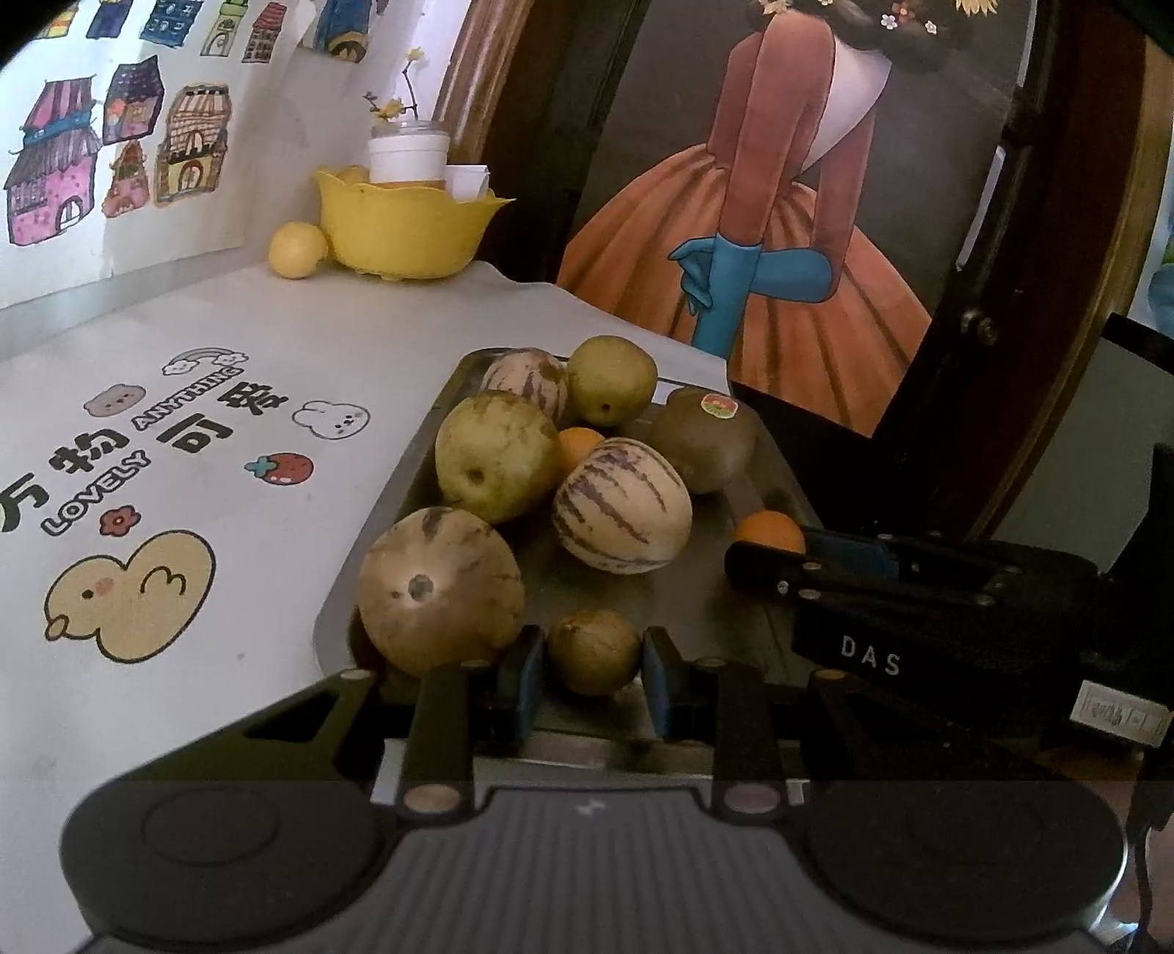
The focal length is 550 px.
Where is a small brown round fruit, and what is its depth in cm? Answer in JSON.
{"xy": [592, 652], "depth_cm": 15.0}
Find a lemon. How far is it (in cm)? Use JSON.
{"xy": [296, 249], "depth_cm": 40.2}
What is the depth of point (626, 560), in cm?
19.8
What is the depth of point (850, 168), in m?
0.639
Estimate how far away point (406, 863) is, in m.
0.045
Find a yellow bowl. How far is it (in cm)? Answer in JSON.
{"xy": [399, 228], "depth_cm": 43.0}
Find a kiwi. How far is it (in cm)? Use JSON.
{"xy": [704, 447], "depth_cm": 26.3}
